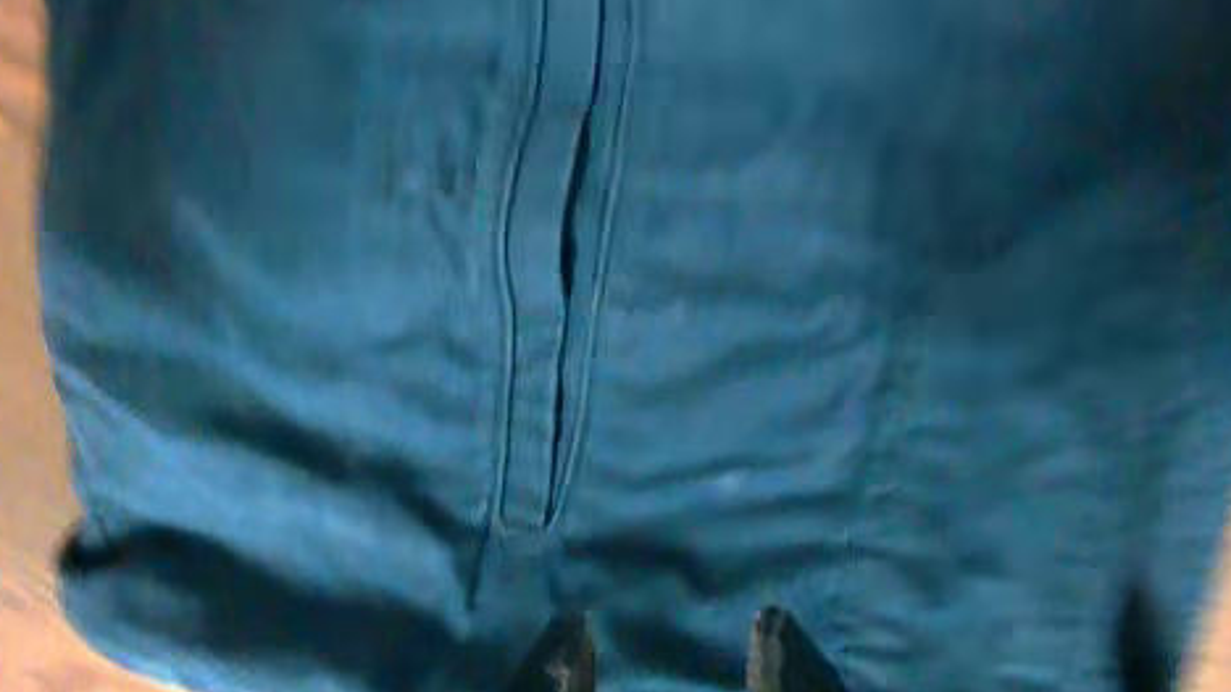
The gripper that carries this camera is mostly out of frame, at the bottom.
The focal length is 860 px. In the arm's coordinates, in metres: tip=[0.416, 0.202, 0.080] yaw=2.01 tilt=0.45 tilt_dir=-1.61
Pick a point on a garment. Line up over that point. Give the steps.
Garment: at (672, 253)
Where the gripper would land: (840, 446)
Offset right in the picture ≈ -0.038 m
Offset up in the picture ≈ 0.038 m
Picture right, in the arm's axes = (cos(yaw), sin(yaw)) = (cos(2.01), sin(2.01)) = (-0.425, 0.905)
Picture up, in the arm's axes = (-sin(yaw), cos(yaw)) = (-0.905, -0.425)
Move = offset right * picture right + offset up * picture up = -0.038 * (-0.425, 0.905) + 0.038 * (-0.905, -0.425) = (-0.018, -0.051) m
Goal = tip + move = (0.416, 0.202) + (-0.018, -0.051) = (0.398, 0.151) m
Distance to move = sqrt((-0.018)^2 + (-0.051)^2) = 0.054 m
Lined up before the move (within 0.02 m)? 0.054 >= 0.02, so no
